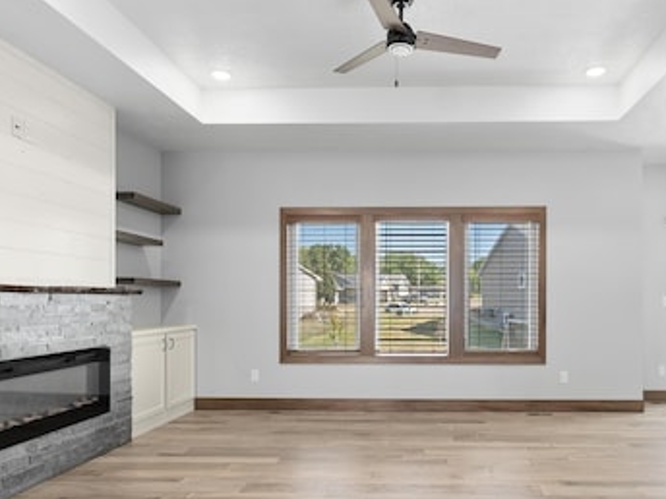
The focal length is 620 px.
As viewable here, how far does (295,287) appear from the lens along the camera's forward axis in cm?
662

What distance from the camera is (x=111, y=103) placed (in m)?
5.30

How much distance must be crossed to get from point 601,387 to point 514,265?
1.54 metres

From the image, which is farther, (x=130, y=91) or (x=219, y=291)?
(x=219, y=291)

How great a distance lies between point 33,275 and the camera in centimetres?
436

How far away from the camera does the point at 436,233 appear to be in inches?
255

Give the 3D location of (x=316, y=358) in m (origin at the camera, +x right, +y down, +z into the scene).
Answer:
(-0.15, 1.14, 6.45)

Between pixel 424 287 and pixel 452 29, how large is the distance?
2910 mm

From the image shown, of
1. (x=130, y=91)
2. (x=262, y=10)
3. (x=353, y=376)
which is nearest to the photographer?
(x=262, y=10)

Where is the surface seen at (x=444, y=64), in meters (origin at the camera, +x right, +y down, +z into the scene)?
(0.87, -1.42, 4.85)

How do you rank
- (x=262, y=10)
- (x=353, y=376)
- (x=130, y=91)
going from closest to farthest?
(x=262, y=10), (x=130, y=91), (x=353, y=376)

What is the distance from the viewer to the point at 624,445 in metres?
4.47

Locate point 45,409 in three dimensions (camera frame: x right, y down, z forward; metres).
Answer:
(-1.83, 1.04, 4.21)

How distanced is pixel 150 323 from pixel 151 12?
3.25 meters

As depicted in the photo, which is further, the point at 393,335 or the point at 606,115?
the point at 393,335

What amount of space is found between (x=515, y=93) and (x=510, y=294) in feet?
6.87

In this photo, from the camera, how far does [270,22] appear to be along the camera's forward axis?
433 centimetres

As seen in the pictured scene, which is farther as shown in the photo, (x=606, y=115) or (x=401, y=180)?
(x=401, y=180)

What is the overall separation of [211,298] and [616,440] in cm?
416

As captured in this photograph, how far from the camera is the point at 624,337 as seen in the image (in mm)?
5944

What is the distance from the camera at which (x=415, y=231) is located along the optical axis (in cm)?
651

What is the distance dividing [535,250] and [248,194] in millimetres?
3030

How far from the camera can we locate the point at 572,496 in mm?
3324
